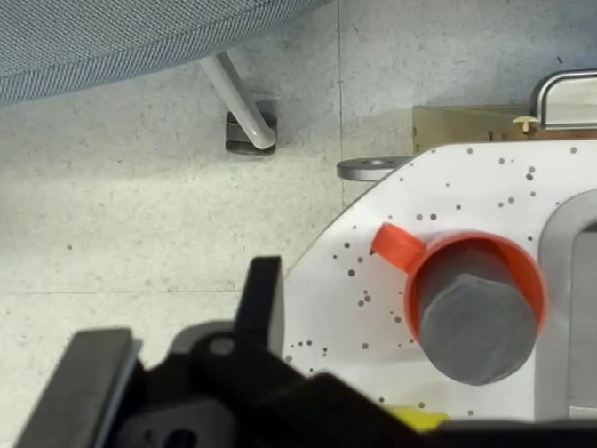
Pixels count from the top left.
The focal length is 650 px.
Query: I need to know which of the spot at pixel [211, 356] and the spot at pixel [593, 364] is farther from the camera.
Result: The spot at pixel [593, 364]
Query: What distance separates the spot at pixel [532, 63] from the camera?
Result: 31.6 in
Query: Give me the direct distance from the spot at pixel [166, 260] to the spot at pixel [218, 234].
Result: 3.2 in
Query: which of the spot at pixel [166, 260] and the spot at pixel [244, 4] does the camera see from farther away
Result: The spot at pixel [166, 260]
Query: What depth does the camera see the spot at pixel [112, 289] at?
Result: 36.2 in
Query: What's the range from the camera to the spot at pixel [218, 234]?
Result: 34.9 in
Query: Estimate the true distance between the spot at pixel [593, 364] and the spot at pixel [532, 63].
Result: 21.3 in
